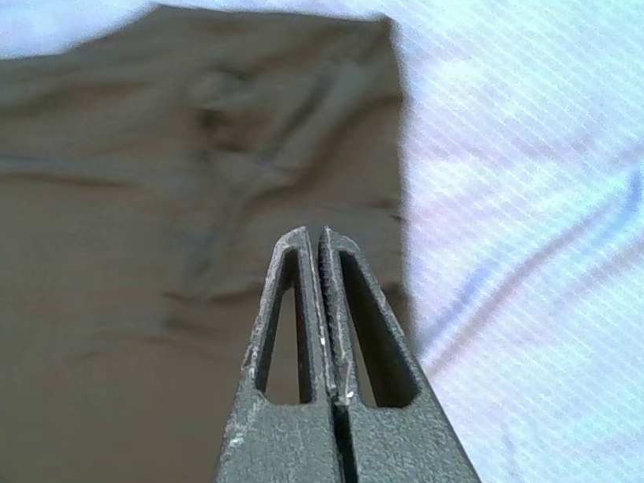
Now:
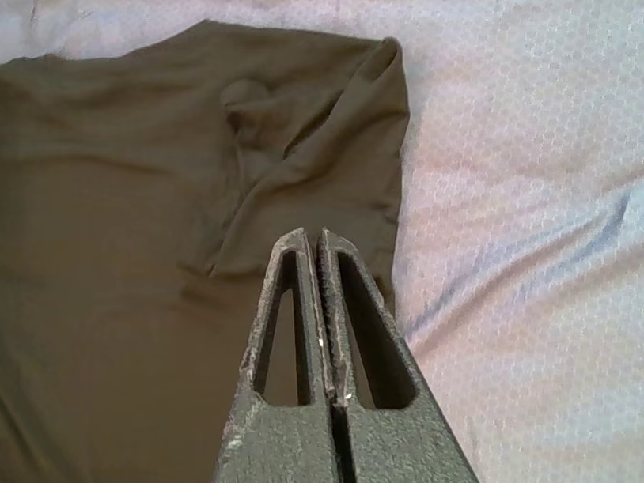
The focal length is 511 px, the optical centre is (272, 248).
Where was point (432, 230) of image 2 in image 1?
[443, 225]
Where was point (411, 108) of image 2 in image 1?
[407, 93]
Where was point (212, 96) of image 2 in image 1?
[177, 92]
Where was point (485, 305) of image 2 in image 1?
[508, 301]
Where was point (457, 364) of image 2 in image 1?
[485, 366]
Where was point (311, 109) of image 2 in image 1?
[296, 101]
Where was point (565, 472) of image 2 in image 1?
[606, 466]
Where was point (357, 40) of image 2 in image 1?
[341, 20]
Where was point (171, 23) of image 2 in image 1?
[115, 9]
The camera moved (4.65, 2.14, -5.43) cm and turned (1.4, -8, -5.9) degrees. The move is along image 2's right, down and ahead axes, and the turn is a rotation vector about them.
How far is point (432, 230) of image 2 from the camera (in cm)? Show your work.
Match in image 1: (443, 225)
Lens distortion: small
Without the rotation = (443, 225) rotated by (-1.4, 8, 5.9) degrees = (528, 259)
Shift in x = 528 - 432 = 96 px
Pixels from centre = 528 - 272 = 256 px
Depth = (focal length × move right - pixels from centre × move ahead) / shift = (511 × 4.65 - 256 × (-5.43)) / 96 = (2376.15 - (-1390.08)) / 96 = 3766.23 / 96 = 39.2 cm
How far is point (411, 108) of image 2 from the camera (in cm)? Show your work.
Match in image 1: (407, 93)
Lens distortion: small
Without the rotation = (407, 93) rotated by (-1.4, 8, 5.9) degrees = (501, 118)
Shift in x = 501 - 411 = 90 px
Pixels from centre = 501 - 272 = 229 px
Depth = (focal length × move right - pixels from centre × move ahead) / shift = (511 × 4.65 - 229 × (-5.43)) / 90 = (2376.15 - (-1243.47)) / 90 = 3619.62 / 90 = 40.2 cm
